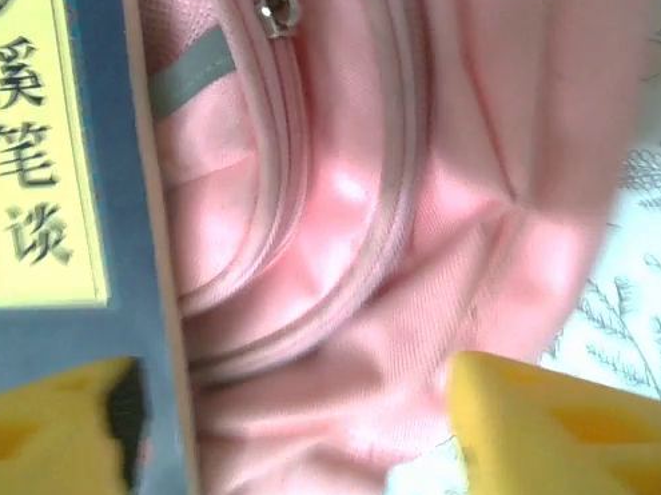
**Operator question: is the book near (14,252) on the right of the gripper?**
Nope

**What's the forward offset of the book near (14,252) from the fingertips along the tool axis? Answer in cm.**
Estimated 2.8 cm.

